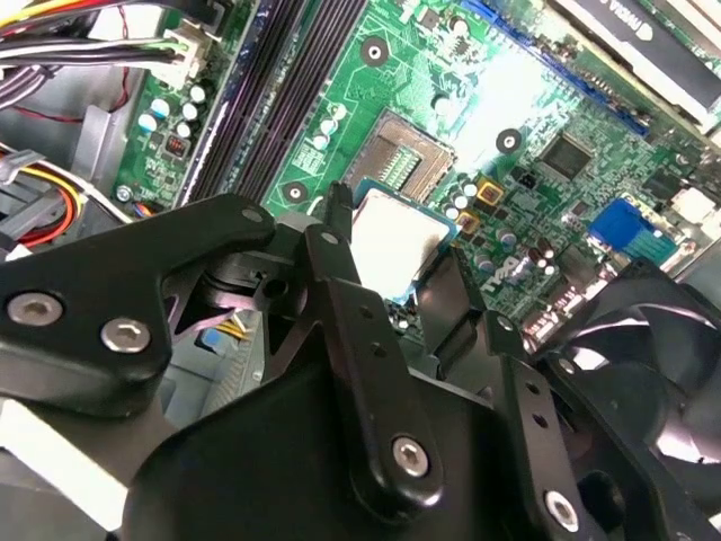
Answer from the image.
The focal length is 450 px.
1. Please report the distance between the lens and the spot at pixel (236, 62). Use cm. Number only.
16.3
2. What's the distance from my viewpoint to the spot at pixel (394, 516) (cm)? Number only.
5.9
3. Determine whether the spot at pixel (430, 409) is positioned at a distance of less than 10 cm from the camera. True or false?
true
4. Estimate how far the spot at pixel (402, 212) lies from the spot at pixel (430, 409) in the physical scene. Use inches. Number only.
3.0
